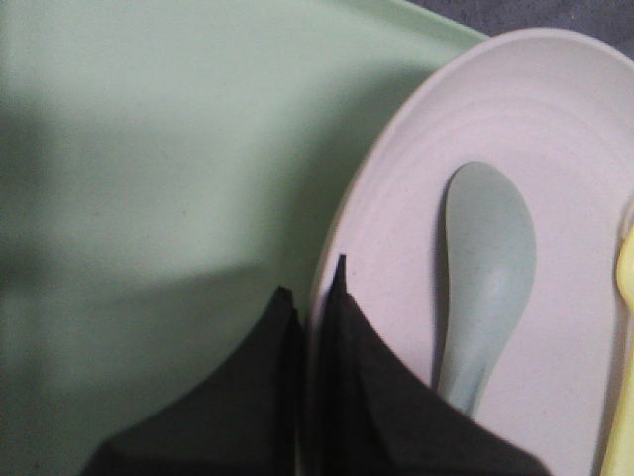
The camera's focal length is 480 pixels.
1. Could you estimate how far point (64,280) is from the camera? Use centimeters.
It's roughly 12.1 centimeters from the lens.
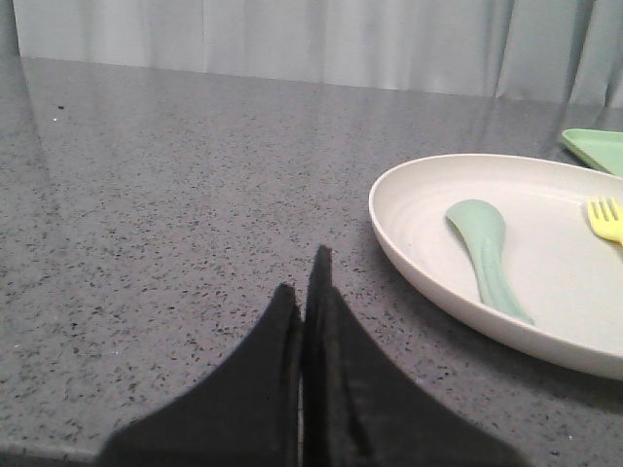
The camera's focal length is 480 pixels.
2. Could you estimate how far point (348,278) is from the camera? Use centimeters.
It's roughly 26.6 centimeters from the lens.
